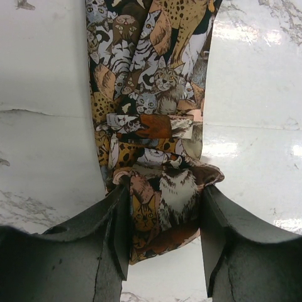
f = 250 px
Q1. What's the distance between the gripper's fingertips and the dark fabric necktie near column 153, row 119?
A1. From the end effector fingertips to the dark fabric necktie near column 153, row 119 it is 4.1 cm.

